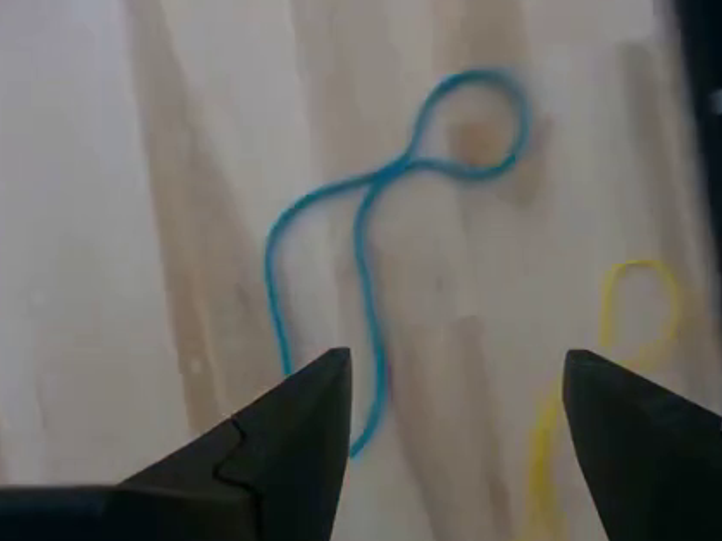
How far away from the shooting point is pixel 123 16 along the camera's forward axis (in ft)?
0.531

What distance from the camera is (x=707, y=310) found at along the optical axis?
0.213m

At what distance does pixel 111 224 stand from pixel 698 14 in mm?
228

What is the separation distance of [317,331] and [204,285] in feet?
0.117

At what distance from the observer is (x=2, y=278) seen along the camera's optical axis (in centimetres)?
15.2

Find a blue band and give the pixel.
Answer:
[362,240]

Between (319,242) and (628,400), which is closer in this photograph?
(628,400)

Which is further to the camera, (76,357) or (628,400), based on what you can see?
(76,357)

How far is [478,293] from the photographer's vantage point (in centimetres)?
18.7

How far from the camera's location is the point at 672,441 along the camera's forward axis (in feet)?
0.219

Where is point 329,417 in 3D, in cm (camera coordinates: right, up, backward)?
(-0.5, -2.3, -8.7)

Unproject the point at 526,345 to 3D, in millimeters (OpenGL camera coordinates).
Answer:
(58, -26, -191)

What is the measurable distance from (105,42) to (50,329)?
0.080 m

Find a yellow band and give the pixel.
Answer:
(610, 340)

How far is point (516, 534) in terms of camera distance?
18.7 centimetres

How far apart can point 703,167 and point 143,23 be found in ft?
0.685

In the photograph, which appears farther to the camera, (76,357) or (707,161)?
(707,161)

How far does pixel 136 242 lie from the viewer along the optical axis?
16.1cm

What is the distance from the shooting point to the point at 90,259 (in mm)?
157
